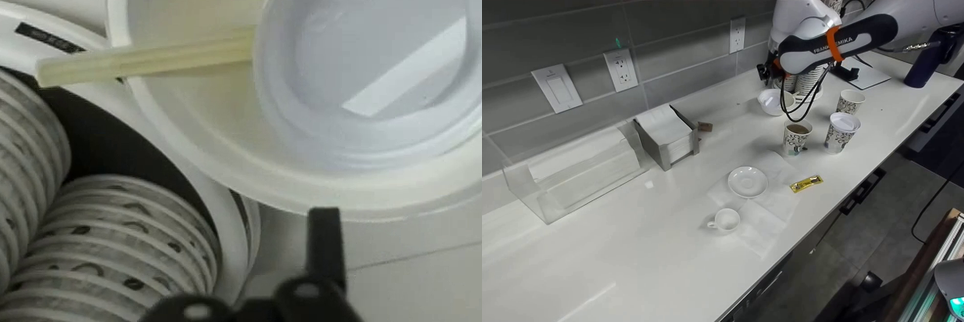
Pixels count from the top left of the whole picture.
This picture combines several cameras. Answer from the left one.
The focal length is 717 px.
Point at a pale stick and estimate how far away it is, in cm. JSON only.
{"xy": [143, 60], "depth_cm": 24.2}
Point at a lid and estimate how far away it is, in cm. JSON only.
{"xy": [392, 41], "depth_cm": 27.2}
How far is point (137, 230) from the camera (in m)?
0.316
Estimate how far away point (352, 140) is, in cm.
29.3
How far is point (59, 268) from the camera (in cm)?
29.6
